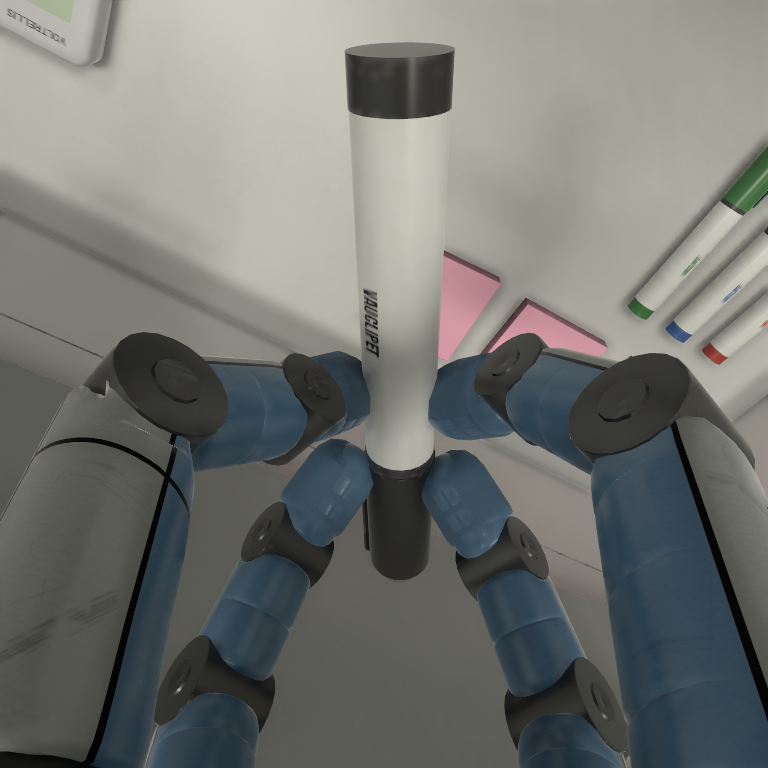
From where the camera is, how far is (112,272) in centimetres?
40.0

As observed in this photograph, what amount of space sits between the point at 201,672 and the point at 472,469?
0.238 ft

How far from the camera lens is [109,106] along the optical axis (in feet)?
1.12

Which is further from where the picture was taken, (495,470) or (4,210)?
(495,470)

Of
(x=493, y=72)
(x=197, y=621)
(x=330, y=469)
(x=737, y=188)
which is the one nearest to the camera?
(x=330, y=469)

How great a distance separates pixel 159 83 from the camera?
1.086 ft

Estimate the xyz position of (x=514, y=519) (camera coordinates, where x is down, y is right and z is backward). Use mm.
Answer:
(33, 32, -135)

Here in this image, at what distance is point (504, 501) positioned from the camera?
0.14m

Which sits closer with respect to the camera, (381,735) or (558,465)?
(381,735)

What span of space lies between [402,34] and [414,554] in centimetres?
29.0

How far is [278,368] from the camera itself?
0.328 ft

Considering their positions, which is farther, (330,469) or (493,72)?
(493,72)

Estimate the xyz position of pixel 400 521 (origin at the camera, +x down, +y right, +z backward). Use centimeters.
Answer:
(3.6, 0.4, -14.3)

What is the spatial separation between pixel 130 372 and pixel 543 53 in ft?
1.08

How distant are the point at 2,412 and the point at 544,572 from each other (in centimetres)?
21.8

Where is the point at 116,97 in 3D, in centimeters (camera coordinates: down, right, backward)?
(-17.5, -16.3, -33.7)

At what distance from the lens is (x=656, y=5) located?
296 millimetres

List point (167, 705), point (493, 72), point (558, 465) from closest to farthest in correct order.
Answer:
point (167, 705) < point (493, 72) < point (558, 465)

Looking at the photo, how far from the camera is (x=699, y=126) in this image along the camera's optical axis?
13.05 inches

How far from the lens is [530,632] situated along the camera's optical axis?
4.59 inches

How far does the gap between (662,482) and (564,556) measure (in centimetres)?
41.6

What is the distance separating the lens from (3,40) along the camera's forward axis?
0.32m

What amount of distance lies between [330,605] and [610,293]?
0.30 meters
